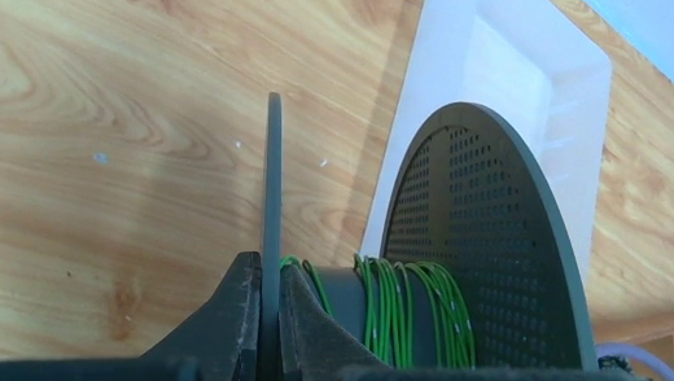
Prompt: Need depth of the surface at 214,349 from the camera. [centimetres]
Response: Approx. 8.4 centimetres.

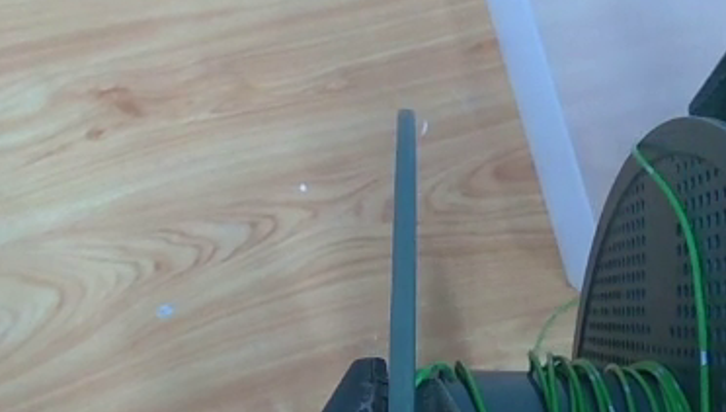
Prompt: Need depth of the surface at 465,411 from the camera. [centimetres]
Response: Approx. 16.7 centimetres.

